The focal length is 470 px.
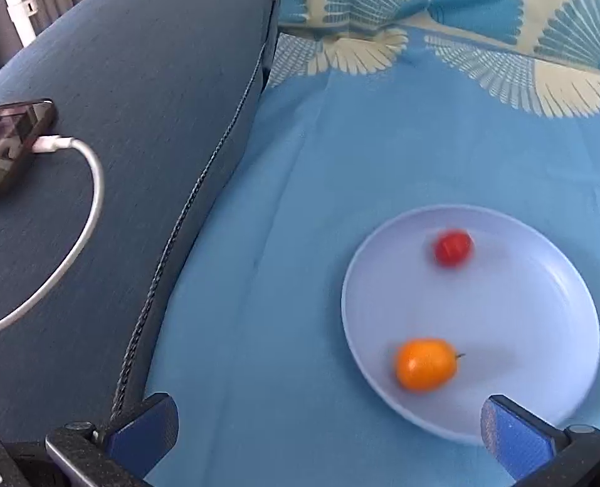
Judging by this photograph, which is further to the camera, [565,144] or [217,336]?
[565,144]

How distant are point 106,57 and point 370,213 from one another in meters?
0.25

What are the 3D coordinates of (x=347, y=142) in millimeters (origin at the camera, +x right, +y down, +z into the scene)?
(45, -100, 454)

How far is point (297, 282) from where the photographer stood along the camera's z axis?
352 mm

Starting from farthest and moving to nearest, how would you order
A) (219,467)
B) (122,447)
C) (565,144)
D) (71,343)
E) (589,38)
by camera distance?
(589,38)
(565,144)
(219,467)
(71,343)
(122,447)

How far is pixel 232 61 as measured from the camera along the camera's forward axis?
0.43 m

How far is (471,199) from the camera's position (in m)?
0.41

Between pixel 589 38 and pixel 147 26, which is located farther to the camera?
pixel 589 38

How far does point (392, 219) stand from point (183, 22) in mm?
256

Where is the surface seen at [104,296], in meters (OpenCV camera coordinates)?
(-0.118, 0.029, 0.262)

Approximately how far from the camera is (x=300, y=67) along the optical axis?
1.793ft

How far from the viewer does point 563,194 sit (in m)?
0.41

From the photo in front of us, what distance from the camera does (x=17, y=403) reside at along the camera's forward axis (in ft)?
0.62

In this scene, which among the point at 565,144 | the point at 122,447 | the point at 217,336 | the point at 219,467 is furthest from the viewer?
the point at 565,144

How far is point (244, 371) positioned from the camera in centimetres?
30.5

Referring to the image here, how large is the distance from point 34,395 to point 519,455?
0.22 metres

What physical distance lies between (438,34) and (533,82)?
0.14m

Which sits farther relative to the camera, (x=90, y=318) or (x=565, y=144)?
(x=565, y=144)

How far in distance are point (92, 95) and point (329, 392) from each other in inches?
10.09

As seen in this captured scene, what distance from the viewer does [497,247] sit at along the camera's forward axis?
0.36 m

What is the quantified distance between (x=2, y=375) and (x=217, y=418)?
0.14 m

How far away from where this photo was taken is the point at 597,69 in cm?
52.4

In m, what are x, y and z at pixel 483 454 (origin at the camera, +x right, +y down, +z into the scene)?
(0.119, 0.136, 0.264)
